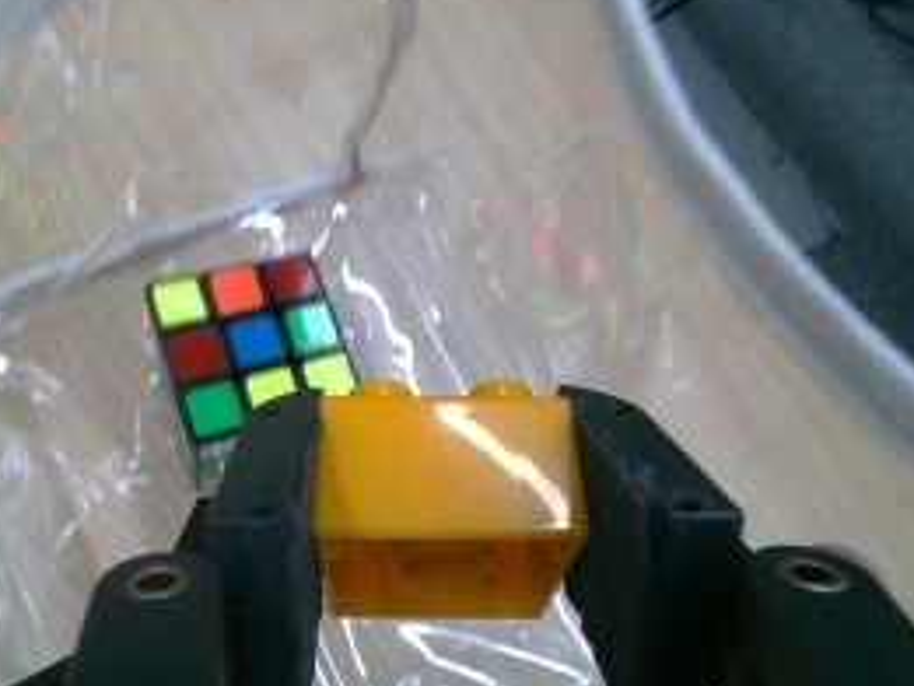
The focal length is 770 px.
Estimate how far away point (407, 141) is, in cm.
33.9
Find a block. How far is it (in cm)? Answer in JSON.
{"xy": [446, 502], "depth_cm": 9.1}
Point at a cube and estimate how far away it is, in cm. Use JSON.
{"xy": [253, 348], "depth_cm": 23.5}
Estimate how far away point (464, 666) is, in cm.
27.2
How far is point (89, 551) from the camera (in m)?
0.262
